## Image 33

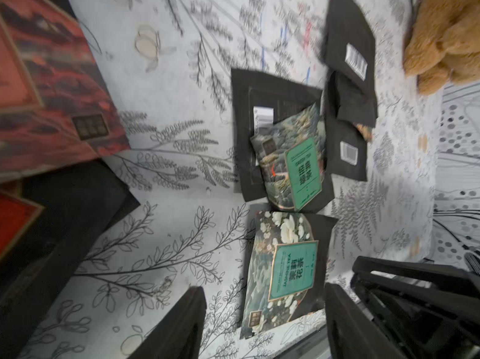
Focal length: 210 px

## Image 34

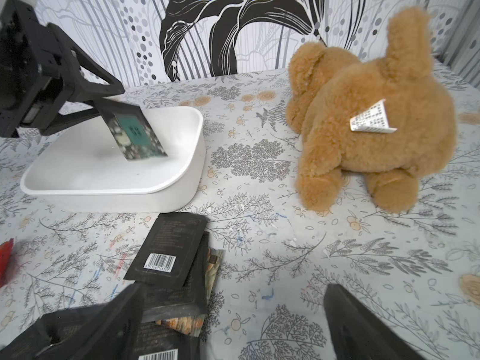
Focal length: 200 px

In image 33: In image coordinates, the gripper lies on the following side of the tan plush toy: left.
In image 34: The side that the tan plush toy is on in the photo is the right.
